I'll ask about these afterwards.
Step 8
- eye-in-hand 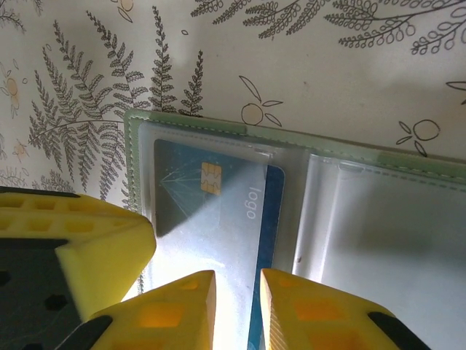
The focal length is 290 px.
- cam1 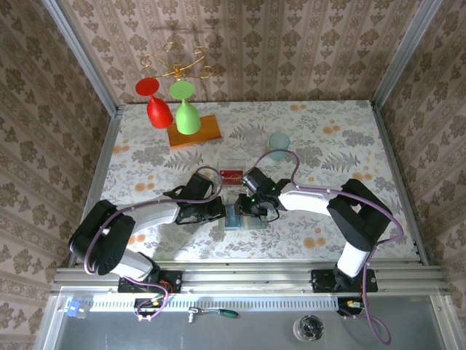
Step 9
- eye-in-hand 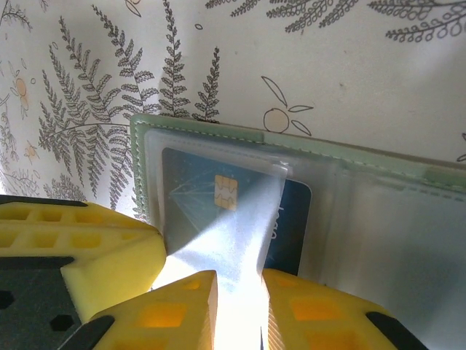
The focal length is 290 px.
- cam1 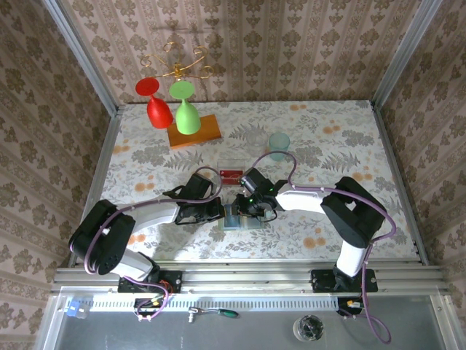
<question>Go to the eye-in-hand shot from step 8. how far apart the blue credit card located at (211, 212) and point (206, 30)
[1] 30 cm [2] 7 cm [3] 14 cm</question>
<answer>[2]</answer>
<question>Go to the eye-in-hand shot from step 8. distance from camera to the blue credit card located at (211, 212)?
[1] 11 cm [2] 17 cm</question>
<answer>[1]</answer>
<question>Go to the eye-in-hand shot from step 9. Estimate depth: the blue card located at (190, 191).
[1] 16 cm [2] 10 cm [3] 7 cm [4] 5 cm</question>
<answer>[2]</answer>
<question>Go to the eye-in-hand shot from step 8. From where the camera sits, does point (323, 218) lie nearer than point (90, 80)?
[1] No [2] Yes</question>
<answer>[2]</answer>
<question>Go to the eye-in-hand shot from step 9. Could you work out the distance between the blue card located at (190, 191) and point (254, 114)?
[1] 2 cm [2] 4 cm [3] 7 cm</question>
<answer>[2]</answer>
